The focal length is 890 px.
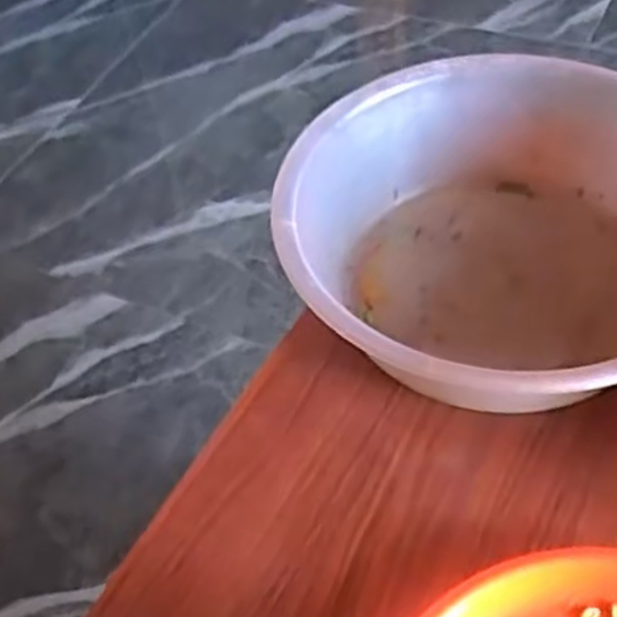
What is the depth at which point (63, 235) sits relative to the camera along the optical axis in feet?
4.513

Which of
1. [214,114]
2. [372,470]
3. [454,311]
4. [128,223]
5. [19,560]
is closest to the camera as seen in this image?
[372,470]

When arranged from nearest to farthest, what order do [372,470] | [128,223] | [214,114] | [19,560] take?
[372,470] → [19,560] → [128,223] → [214,114]

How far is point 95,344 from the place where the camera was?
1.225m

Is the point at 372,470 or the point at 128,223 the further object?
the point at 128,223

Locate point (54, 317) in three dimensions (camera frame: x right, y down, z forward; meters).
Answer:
(-0.363, 0.013, 1.267)

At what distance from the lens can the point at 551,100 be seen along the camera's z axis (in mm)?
652

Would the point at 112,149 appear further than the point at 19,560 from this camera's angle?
Yes

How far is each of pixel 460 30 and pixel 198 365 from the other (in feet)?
2.703

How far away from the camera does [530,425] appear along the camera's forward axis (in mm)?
550

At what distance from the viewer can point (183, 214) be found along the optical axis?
4.503ft

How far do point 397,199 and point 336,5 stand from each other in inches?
47.40

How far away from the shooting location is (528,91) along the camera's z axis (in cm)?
64.9

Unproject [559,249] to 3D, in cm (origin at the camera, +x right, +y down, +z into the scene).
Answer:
(17.9, -4.1, 64.0)

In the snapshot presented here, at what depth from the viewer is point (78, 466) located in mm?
1103

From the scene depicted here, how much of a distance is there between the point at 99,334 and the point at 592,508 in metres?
0.858

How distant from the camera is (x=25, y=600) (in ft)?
3.301

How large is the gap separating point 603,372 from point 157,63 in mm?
1360

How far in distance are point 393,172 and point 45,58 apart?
3.992 feet

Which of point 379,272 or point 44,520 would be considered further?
point 44,520

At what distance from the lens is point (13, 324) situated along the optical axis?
49.74 inches

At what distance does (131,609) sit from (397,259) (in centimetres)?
30.3

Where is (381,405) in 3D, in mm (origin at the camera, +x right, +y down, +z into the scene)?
(47, 63, 572)
